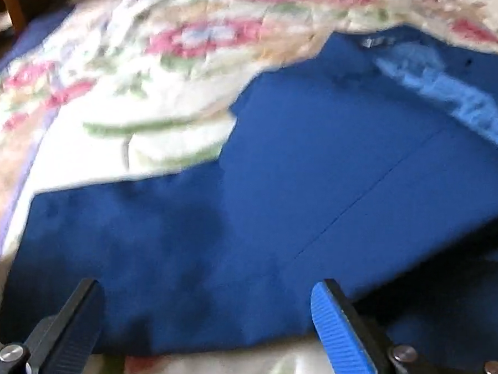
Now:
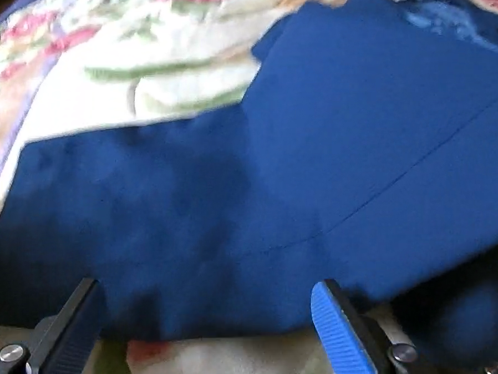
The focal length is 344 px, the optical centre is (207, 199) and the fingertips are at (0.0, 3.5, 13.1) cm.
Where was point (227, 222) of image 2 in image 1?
[204, 261]
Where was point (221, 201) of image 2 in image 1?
[199, 244]
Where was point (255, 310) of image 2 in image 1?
[226, 331]
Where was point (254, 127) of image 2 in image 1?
[229, 179]
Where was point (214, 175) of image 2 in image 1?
[194, 223]
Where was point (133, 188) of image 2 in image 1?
[128, 234]
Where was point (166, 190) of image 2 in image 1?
[155, 235]
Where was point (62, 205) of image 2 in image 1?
[69, 248]
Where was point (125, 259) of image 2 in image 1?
[122, 291]
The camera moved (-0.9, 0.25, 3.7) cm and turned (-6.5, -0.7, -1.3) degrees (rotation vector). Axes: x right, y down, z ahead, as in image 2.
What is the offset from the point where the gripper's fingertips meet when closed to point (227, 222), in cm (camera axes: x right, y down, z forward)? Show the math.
Match in image 1: (204, 261)
Lens distortion: small
With the camera's turn undone = (204, 261) rotated by (6.5, 0.7, 1.3) degrees = (207, 221)
Disparity in x = 207 - 227 = -20 px
Pixels from centre = 207 - 207 = 0 px
Depth = (focal length × move right - pixels from centre × move ahead) / disparity = (344 × (-0.9) - 0 × 3.7) / (-20) = (-309.6 - 0) / (-20) = -309.6 / (-20) = 15.5 cm
Right of the camera = (x - centre x) × depth / focal length = (227 - 207) × 15.5 / 344 = 0.9 cm
Down from the camera = (y - centre y) × depth / focal length = (222 - 199) × 15.5 / 344 = 1.0 cm
Offset = (right, down, depth) - fingertips = (0.9, 1.0, 15.5) - (0.0, 3.5, 13.1) = (0.9, -2.5, 2.4) cm
Between the fingers? no
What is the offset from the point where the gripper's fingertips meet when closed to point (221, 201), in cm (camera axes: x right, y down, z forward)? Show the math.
Match in image 1: (199, 244)
Lens distortion: small
With the camera's turn undone = (199, 244) rotated by (6.5, 0.7, 1.3) degrees = (203, 205)
Disparity in x = 203 - 221 = -18 px
Pixels from centre = 203 - 207 = -4 px
Depth = (focal length × move right - pixels from centre × move ahead) / disparity = (344 × (-0.9) - (-4) × 3.7) / (-18) = (-309.6 - (-14.8)) / (-18) = -294.8 / (-18) = 16.4 cm
Right of the camera = (x - centre x) × depth / focal length = (221 - 207) × 16.4 / 344 = 0.7 cm
Down from the camera = (y - centre y) × depth / focal length = (201 - 199) × 16.4 / 344 = 0.1 cm
Offset = (right, down, depth) - fingertips = (0.7, 0.1, 16.4) - (0.0, 3.5, 13.1) = (0.7, -3.4, 3.3) cm
Between the fingers? no
